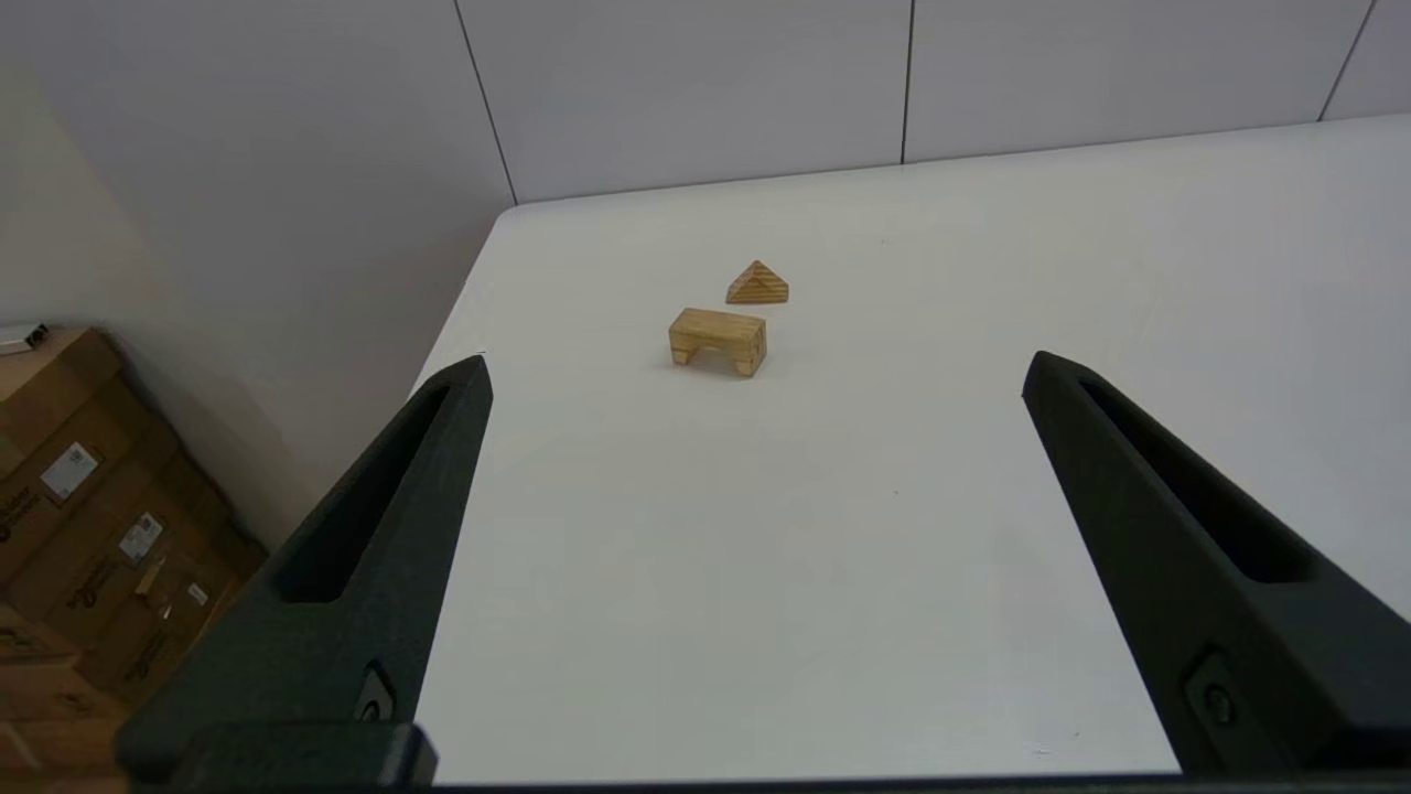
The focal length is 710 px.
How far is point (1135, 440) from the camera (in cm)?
9.8
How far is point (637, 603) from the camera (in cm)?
36.3
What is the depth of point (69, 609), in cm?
89.5
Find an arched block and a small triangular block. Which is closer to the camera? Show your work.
Arched block: at (718, 341), depth ≈ 47.6 cm
Small triangular block: at (757, 285), depth ≈ 54.9 cm
Compare the depths: 47.6 < 54.9
Closer to the camera: arched block
